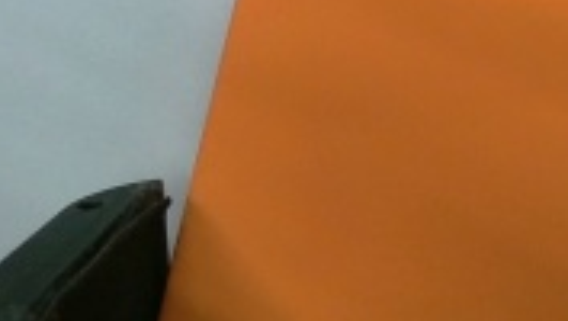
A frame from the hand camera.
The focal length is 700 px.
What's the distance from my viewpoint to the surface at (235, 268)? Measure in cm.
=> 8.5
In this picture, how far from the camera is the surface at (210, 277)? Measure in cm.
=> 8.5
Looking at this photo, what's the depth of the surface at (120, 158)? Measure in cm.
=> 11.6
